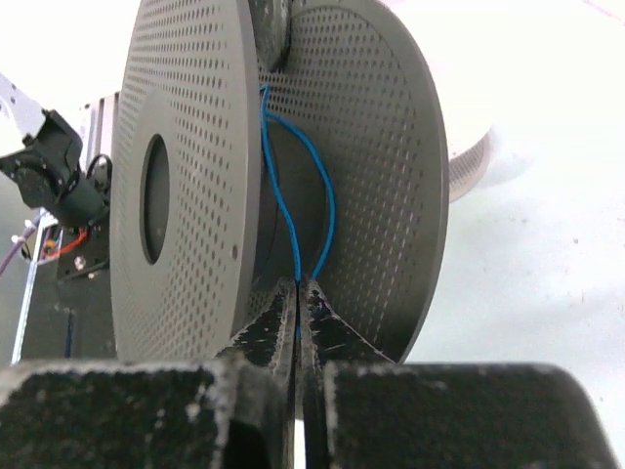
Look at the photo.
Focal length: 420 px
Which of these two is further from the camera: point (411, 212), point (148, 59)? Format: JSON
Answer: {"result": "point (148, 59)"}
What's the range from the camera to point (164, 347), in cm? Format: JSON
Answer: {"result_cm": 15.9}
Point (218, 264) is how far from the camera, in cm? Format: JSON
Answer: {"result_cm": 11.9}
